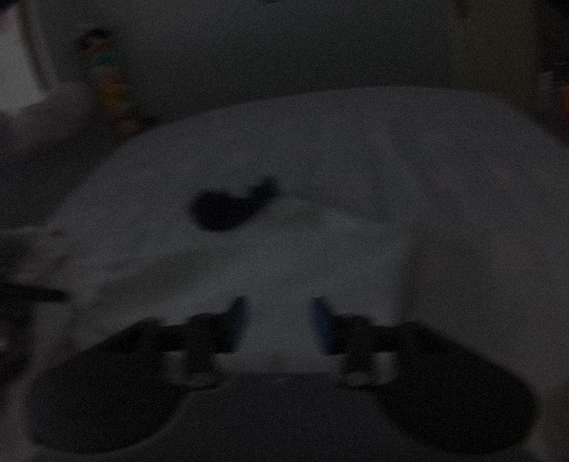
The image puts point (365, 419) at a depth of 42 millimetres.
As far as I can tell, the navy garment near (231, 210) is 400 millimetres from the camera.
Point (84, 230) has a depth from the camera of 524 millimetres.
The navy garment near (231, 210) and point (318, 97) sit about 652 millimetres from each other.
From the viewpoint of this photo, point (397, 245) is 279 millimetres away.
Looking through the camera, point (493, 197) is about 310 millimetres away.
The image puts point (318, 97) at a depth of 830 millimetres.
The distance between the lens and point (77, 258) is 442 millimetres.
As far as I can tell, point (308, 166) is 474 millimetres from the camera.
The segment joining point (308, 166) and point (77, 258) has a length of 516 millimetres.
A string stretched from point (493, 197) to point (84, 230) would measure 841 millimetres.
